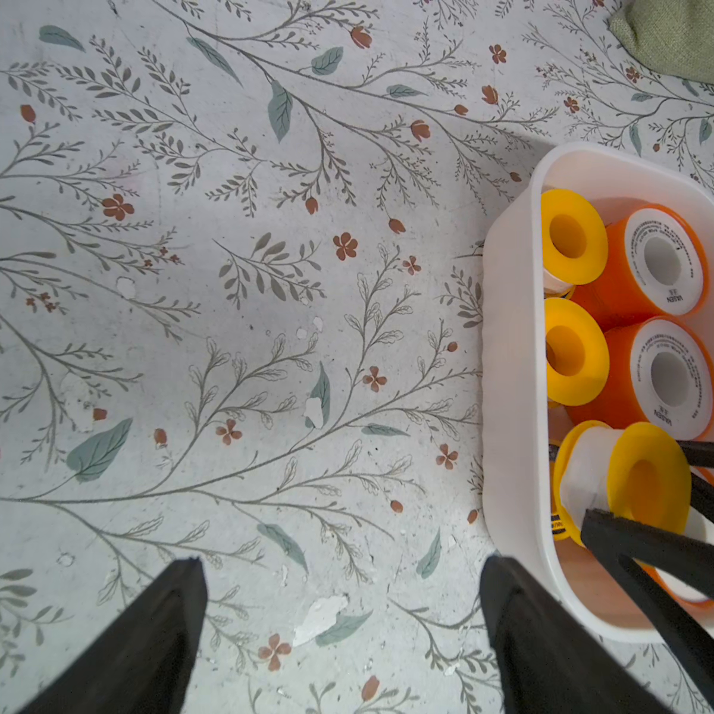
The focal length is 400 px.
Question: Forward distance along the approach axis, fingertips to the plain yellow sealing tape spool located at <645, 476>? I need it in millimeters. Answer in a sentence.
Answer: Projected onto the approach axis, the distance from the fingertips to the plain yellow sealing tape spool located at <645, 476> comes to 74 mm.

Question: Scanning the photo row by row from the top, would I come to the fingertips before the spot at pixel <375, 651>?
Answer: Yes.

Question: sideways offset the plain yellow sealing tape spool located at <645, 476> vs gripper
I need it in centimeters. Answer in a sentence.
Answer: Lining my fingers up with the plain yellow sealing tape spool located at <645, 476> takes a sideways move of 13.1 cm right.

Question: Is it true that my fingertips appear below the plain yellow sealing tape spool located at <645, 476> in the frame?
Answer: Yes.

